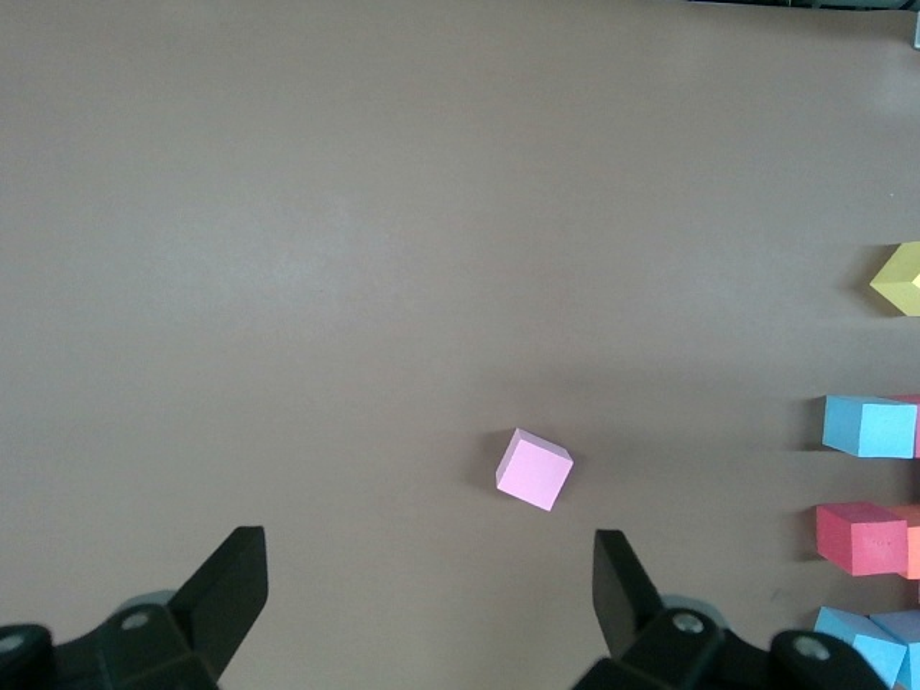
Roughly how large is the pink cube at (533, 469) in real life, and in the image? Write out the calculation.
Real span ≈ 7.0 cm
Opposite edges: (503, 456), (563, 483)
Span in pixels = √((563 − 503)² + (483 − 456)²) = 66 px
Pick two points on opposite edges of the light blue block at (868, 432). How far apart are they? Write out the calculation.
Real span ≈ 6.4 cm
Opposite edges: (867, 455), (872, 396)
Span in pixels = √((872 − 867)² + (455 − 396)²) = 59 px
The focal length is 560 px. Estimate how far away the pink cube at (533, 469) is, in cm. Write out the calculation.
Depth = focal length × real span / span in pixels = 560 × 7.0 / 66 = 59.4 cm
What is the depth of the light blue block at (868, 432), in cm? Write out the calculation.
Depth = focal length × real span / span in pixels = 560 × 6.4 / 59 = 60.7 cm
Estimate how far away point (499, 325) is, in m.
0.645
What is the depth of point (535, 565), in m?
0.666
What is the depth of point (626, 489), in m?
0.661
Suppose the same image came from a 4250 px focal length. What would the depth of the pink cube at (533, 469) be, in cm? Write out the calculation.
Depth = focal length × real span / span in pixels = 4250 × 7.0 / 66 = 450.8 cm
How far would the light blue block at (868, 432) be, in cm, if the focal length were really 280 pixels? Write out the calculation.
Depth = focal length × real span / span in pixels = 280 × 6.4 / 59 = 30.4 cm
